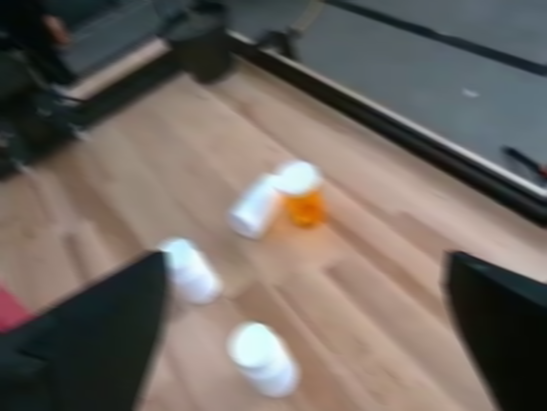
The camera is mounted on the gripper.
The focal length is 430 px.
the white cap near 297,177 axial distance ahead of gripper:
33.0 cm
